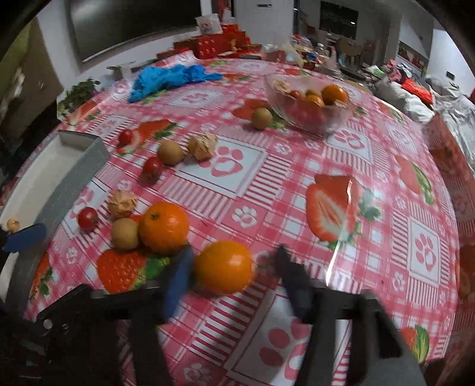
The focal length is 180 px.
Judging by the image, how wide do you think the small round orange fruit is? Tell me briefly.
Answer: Around 1.4 in, I'd say.
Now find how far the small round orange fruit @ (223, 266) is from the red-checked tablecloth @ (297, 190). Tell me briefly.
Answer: Looks like 3.9 in.
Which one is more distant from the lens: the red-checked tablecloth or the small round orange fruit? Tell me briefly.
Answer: The red-checked tablecloth is the farther one.
